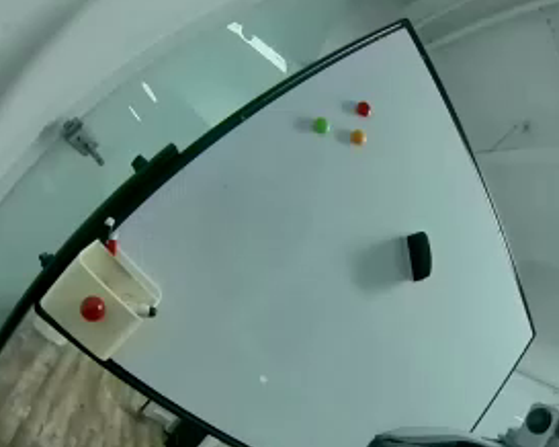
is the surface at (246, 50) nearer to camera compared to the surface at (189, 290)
no
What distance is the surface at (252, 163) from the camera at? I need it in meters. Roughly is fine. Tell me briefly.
Roughly 0.5m from the viewpoint.
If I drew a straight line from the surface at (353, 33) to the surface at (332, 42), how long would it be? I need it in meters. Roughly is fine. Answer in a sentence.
I get 0.2m.
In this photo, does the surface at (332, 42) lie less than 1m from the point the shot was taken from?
no
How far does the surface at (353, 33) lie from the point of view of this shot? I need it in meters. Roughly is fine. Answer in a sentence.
It's about 1.9m away.
